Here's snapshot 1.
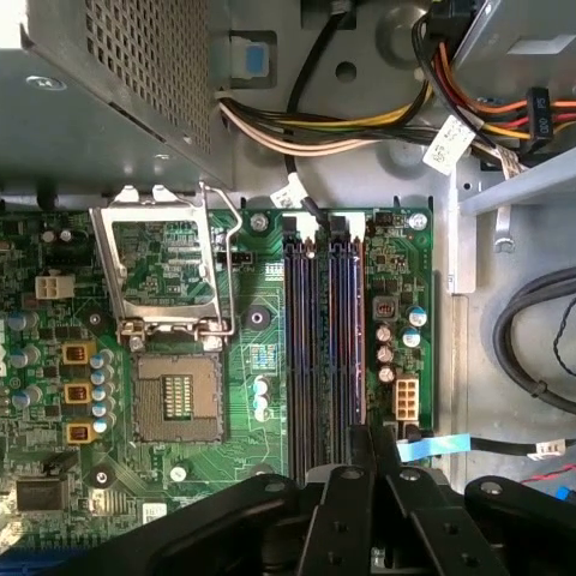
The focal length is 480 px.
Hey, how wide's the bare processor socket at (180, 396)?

4.0cm.

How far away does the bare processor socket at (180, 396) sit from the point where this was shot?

21.9cm.

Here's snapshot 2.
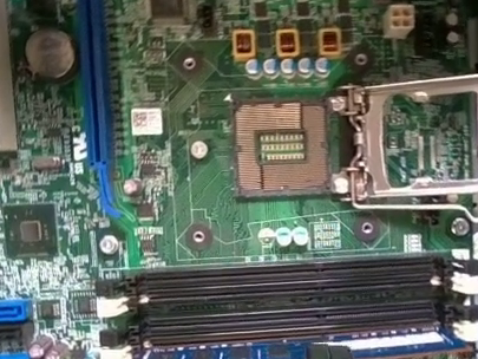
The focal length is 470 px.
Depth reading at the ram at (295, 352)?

19.5cm.

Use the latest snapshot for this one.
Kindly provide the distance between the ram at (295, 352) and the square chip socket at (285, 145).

8.8cm.

